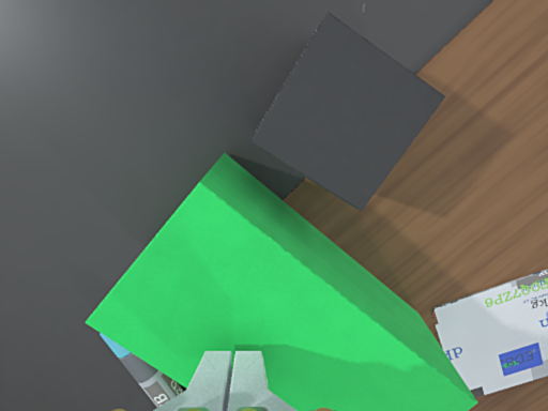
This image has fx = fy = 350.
In the tool frame, what's the up-or-down component of the offset to the block at pixel column 275, row 306 from the tool axis?
Answer: up: 2.0 centimeters
The card, left of the hand or right of it?
a. right
b. left
Answer: a. right
After going 10 centimeters forward, am I still short of the card?
a. Yes
b. No
Answer: b. No
Left/right offset of the block at pixel column 275, row 306 with respect to the end effector?
Answer: right: 1.1 centimeters
Is the gripper pointing at pixel column 71, row 115 tightly enough, meaning within 5 centimeters?
a. Yes
b. No
Answer: b. No
Is the cube at pixel column 346, row 113 within a radius of 5 centimeters around the gripper fingertips?
a. Yes
b. No
Answer: b. No
From fingertips to pixel column 282, row 237, what's the distance?
a. 4.1 centimeters
b. 2.6 centimeters
Answer: a. 4.1 centimeters
Distance from the end of the fingers to pixel column 116, row 66, please.
a. 6.5 centimeters
b. 10.9 centimeters
Answer: b. 10.9 centimeters
